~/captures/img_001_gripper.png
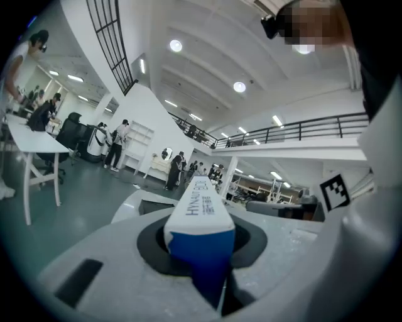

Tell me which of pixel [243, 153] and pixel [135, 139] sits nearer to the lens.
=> Pixel [135, 139].
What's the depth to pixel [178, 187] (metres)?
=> 4.25 m.
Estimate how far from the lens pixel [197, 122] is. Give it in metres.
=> 9.35 m.
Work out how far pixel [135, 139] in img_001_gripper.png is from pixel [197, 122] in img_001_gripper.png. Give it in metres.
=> 7.12 m.
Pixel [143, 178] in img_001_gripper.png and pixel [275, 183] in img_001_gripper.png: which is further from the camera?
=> Pixel [143, 178] in img_001_gripper.png.
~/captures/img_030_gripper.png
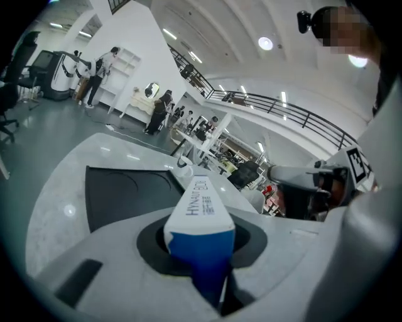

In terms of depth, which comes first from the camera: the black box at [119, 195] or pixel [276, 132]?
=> The black box at [119, 195].
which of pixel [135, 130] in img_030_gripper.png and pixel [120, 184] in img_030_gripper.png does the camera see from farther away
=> Pixel [135, 130] in img_030_gripper.png.
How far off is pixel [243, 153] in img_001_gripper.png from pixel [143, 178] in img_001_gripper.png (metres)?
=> 4.22 m.
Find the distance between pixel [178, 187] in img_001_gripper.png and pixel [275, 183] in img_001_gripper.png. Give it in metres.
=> 3.80 m.
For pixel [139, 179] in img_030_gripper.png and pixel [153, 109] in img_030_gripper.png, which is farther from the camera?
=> Pixel [153, 109] in img_030_gripper.png.
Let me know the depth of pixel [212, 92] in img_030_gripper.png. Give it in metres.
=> 5.25 m.
